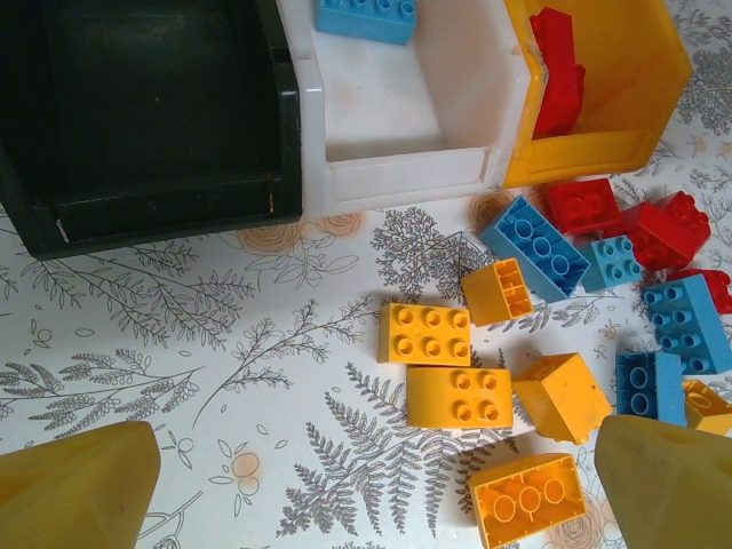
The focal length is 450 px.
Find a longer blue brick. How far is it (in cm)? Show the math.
Pixel: (690, 331)
Edge pixels: (672, 282), (703, 373)
Span in pixels = sqrt((703 - 672)^2 + (373 - 282)^2) = 96 px
Real span ≈ 6.0 cm
Distance = focal length * real span / span in pixels = 450 * 6.0 / 96 = 28.1 cm
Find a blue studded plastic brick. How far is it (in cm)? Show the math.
Pixel: (553, 265)
Edge pixels: (500, 216), (574, 288)
Span in pixels = sqrt((574 - 500)^2 + (288 - 216)^2) = 103 px
Real span ≈ 6.4 cm
Distance = focal length * real span / span in pixels = 450 * 6.4 / 103 = 28.0 cm
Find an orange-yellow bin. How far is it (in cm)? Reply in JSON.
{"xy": [629, 46], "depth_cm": 28.8}
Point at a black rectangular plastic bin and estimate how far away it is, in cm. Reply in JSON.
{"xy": [151, 111], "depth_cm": 24.4}
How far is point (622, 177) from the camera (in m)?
0.337
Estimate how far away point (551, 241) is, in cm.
28.6
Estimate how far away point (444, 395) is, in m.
0.238
